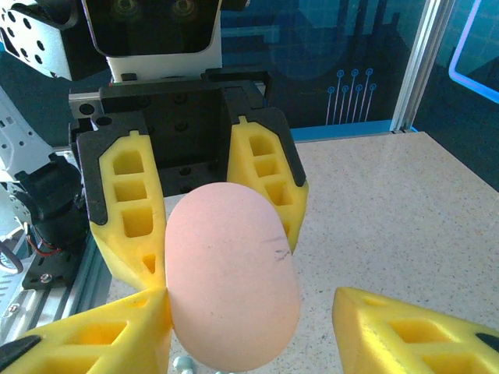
You point straight at the case at (230,280) after moving one centimetre left and one centimetre up.
